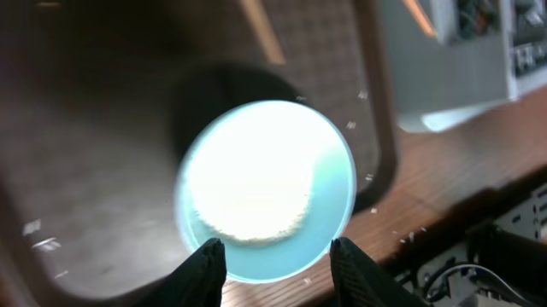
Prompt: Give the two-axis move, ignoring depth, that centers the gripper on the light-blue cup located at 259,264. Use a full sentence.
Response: For the TCP to aim directly at the light-blue cup located at 259,264, the required in-plane correction is 1.1 centimetres to the left and 8.7 centimetres down.

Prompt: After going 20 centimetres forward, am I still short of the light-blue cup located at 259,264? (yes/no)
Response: No

